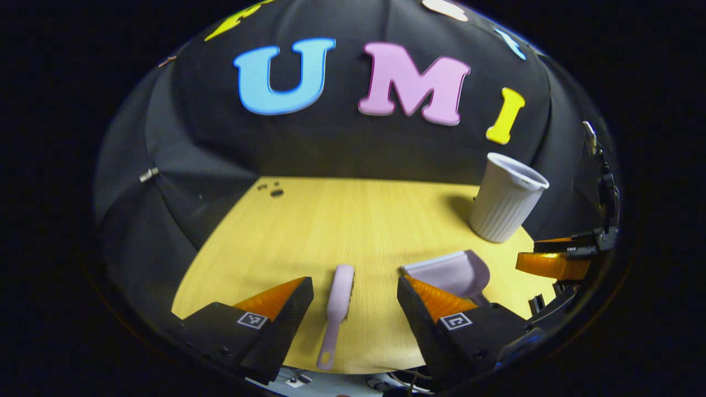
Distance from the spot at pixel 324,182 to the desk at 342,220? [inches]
approximately 11.1 inches
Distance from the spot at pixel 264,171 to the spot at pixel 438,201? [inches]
approximately 29.7 inches
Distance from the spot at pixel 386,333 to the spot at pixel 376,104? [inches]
approximately 26.9 inches
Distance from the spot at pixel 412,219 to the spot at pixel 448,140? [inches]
approximately 14.5 inches
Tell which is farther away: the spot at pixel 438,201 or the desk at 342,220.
the spot at pixel 438,201
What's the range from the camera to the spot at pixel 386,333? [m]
approximately 0.251 meters
